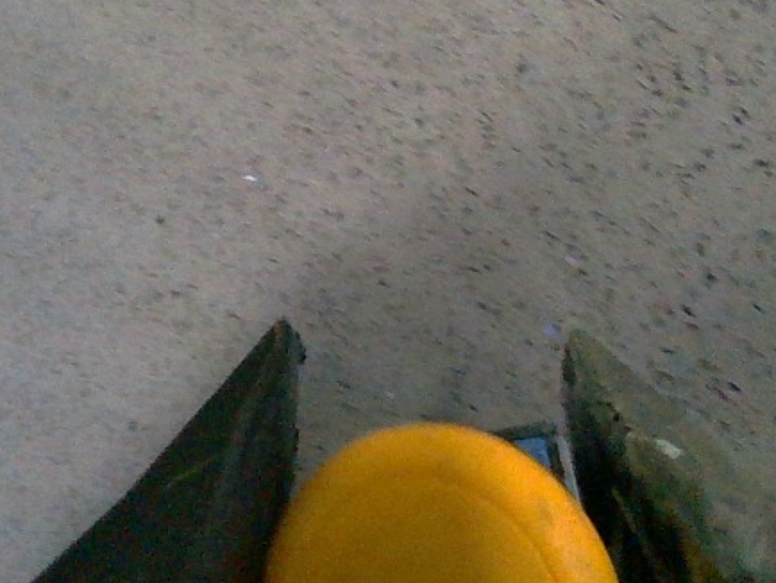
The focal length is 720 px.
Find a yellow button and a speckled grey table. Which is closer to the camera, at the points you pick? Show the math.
Yellow button: at (442, 524), depth ≈ 6.7 cm
Speckled grey table: at (540, 27), depth ≈ 18.5 cm
Compare the depths: 6.7 < 18.5
Answer: yellow button
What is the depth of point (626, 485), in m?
0.076
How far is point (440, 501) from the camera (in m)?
0.068
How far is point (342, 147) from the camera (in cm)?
19.7
